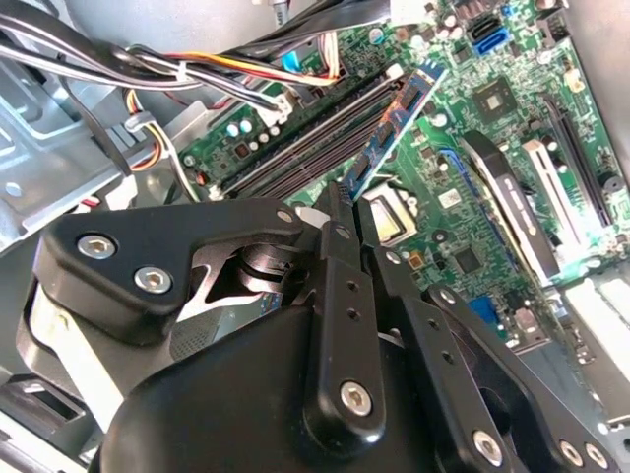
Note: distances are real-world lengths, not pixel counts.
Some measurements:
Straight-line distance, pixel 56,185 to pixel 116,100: 78 mm.
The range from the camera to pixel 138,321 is 70 mm.
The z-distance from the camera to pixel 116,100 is 231 mm.
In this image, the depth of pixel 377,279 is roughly 119 mm.
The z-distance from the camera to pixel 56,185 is 179 mm.
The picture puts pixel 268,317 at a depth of 85 mm.
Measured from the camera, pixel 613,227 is 271 mm away.
